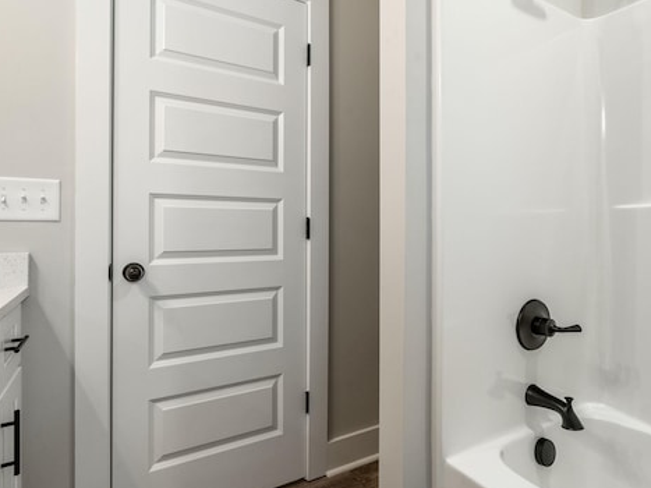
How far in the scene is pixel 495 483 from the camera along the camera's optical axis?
88 centimetres

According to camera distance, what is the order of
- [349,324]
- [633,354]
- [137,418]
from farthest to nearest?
[349,324]
[137,418]
[633,354]

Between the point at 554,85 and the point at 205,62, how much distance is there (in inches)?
51.0

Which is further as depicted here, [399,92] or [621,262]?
[621,262]

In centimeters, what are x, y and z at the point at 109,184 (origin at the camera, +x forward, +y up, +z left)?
(149, 21, 75)

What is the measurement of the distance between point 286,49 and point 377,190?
2.53 ft

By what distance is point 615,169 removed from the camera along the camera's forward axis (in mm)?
1261

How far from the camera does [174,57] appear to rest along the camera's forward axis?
5.18 ft

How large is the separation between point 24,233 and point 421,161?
130 cm

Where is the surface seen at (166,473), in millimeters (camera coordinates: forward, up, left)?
(1622, -856, 585)

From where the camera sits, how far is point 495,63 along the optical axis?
1.06 metres

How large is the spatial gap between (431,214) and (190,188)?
3.30 feet

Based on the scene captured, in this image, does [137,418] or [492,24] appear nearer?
[492,24]

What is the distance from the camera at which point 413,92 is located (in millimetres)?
976

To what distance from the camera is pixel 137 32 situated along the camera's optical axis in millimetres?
1510

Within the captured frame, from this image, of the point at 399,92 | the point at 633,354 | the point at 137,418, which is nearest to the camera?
the point at 399,92

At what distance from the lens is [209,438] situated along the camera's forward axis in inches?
66.9

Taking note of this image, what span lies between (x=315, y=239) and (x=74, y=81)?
1.05 m

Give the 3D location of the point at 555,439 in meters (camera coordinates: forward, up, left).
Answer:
(1.17, -0.58, -0.69)

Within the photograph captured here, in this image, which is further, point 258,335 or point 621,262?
point 258,335

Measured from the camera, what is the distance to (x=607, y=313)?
4.23 feet

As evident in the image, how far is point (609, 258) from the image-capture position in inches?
50.4

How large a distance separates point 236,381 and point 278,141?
3.37 ft
